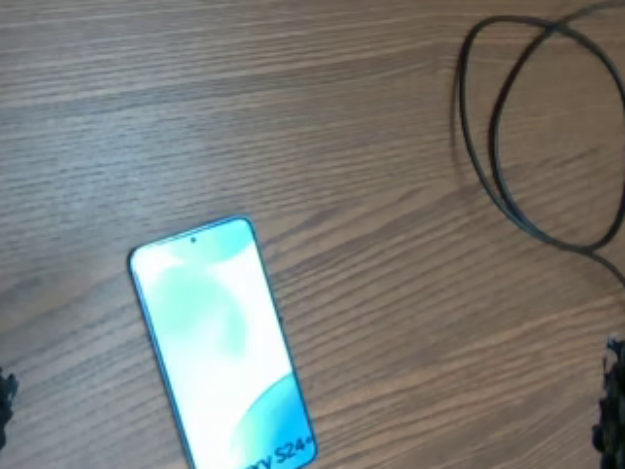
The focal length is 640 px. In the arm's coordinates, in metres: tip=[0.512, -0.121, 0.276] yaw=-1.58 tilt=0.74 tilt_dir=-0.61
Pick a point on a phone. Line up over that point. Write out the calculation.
Phone: at (197, 271)
Spot straight below the gripper: (67, 280)
Gap right in the picture ≈ 0.070 m
Gap up in the picture ≈ 0.005 m
Picture right, in the arm's axes = (cos(yaw), sin(yaw)) = (cos(-1.58), sin(-1.58)) = (-0.009, -1.000)
Picture up, in the arm's axes = (-sin(yaw), cos(yaw)) = (1.000, -0.009)
Move = gap right · picture right + gap up · picture up = 0.070 · (-0.009, -1.000) + 0.005 · (1.000, -0.009) = (0.004, -0.070) m
Target = tip + move = (0.512, -0.121) + (0.004, -0.070) = (0.516, -0.191) m
Distance to move = √(0.004² + (-0.070)²) = 0.070 m
Already lined up (within 0.02 m)? 0.070 ≥ 0.02, so no
